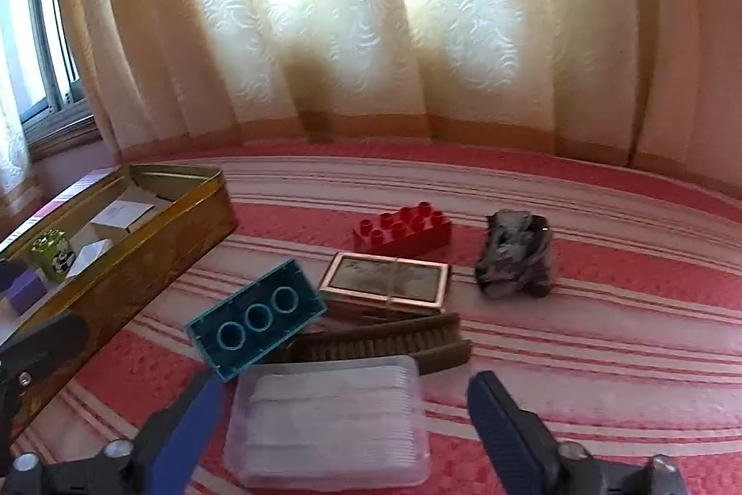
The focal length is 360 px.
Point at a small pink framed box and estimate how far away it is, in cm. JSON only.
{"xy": [373, 286], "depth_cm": 20.1}
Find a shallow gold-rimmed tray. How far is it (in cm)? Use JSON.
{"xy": [196, 218], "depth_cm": 26.1}
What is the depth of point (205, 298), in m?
0.236
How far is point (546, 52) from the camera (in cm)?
28.1
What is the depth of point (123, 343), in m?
0.208
